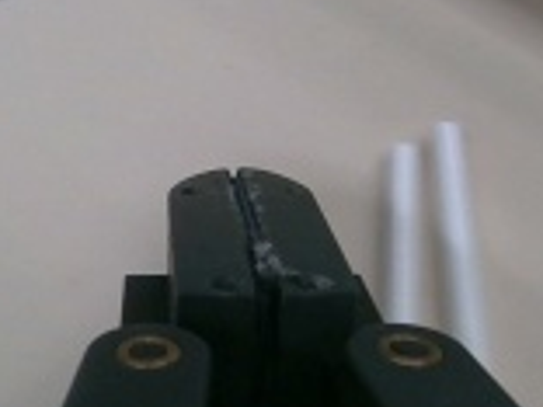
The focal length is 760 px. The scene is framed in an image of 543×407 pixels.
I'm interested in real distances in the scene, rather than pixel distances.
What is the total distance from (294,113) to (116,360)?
59mm

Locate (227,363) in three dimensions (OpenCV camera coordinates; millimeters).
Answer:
(-5, 17, 79)

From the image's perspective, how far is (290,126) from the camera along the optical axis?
11.8 cm

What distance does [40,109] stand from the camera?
0.124m

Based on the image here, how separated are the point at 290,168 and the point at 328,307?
0.134 ft

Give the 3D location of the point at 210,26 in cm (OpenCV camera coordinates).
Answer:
(-1.0, -2.9, 12.6)

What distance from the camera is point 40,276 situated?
113 mm

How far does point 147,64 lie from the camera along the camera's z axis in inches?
4.91

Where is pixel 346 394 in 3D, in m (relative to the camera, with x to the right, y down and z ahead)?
(0.007, 0.019, 0.076)

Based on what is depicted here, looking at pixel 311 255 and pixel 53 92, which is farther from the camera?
pixel 53 92

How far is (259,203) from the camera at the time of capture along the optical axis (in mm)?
94

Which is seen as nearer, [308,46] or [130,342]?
[130,342]

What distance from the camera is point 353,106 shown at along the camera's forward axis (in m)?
0.118

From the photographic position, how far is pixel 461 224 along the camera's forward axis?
0.110m

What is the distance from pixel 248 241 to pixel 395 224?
3.1 centimetres

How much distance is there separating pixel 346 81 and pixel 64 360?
0.060m

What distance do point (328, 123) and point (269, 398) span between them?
0.051 m

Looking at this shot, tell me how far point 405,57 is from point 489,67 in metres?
0.012

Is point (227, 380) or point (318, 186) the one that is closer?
point (227, 380)

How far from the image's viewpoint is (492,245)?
0.108 meters

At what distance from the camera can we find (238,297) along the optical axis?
7.7 cm
